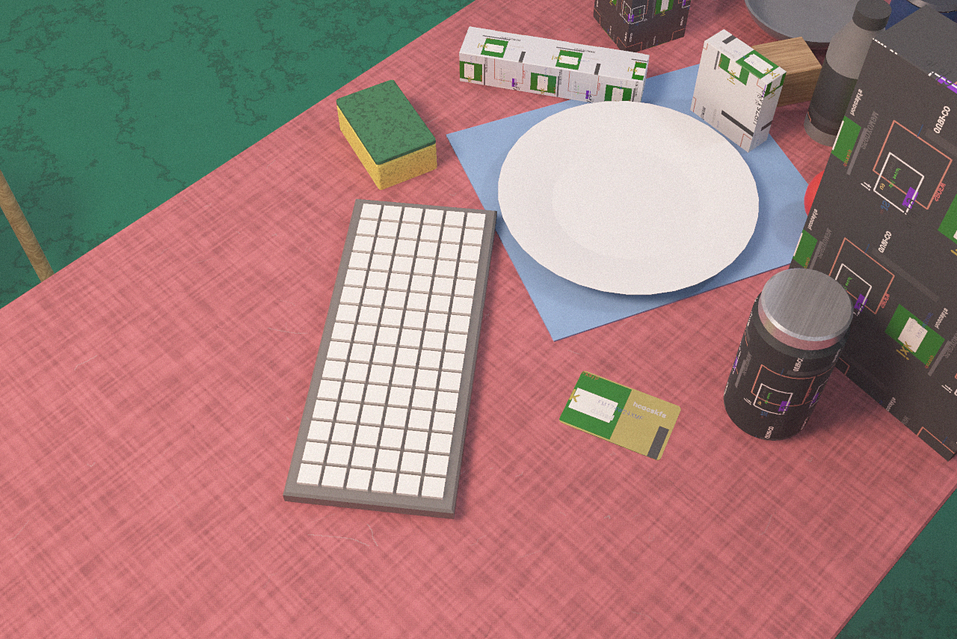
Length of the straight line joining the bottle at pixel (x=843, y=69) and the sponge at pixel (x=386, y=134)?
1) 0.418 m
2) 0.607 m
1
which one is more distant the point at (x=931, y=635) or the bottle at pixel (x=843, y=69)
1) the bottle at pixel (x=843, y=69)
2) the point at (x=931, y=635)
2
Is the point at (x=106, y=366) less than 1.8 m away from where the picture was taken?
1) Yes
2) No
1
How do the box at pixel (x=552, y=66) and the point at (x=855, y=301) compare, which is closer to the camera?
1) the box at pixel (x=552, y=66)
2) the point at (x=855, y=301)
2
